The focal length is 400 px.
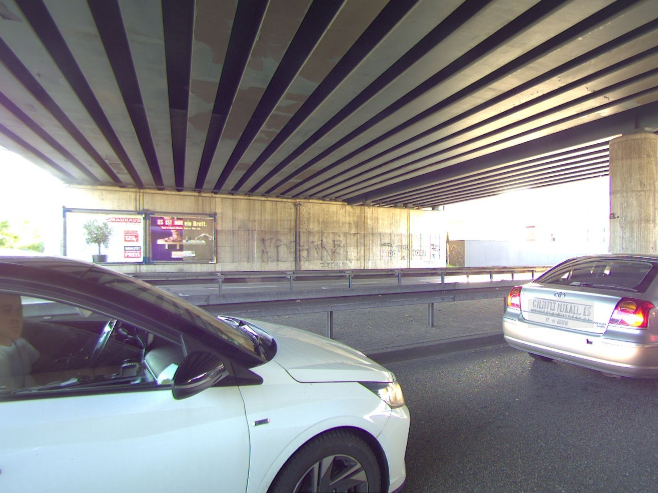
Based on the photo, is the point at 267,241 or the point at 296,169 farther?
the point at 267,241

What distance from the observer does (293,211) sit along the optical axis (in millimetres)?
27631

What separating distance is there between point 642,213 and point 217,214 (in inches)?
832

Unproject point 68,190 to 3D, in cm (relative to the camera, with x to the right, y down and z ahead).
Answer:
(-1352, -283, 2159)

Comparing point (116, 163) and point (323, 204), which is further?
point (323, 204)

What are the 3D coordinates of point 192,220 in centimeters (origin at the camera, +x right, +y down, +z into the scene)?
(-813, -147, 2446)

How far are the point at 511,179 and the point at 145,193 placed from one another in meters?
20.7

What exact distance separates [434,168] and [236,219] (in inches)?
488

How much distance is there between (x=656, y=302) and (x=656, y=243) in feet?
34.7

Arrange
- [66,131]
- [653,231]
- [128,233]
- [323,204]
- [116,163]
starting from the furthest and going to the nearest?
[323,204] > [128,233] > [116,163] > [66,131] > [653,231]

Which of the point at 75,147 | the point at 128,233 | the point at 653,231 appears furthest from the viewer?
the point at 128,233

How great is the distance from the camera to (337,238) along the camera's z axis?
2919cm

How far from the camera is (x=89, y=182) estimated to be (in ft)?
73.0

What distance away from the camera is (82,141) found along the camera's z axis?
1696 centimetres

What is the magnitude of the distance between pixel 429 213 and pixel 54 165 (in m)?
25.5

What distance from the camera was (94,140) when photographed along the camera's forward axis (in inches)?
572

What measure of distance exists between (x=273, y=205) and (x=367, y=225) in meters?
7.50

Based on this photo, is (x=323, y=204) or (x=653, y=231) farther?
(x=323, y=204)

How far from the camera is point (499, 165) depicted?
1926cm

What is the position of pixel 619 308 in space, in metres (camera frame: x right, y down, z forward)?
(2.92, 0.60, 3.96)

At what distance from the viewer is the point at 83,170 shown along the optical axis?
810 inches

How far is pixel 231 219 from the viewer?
25595mm

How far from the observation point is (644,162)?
462 inches
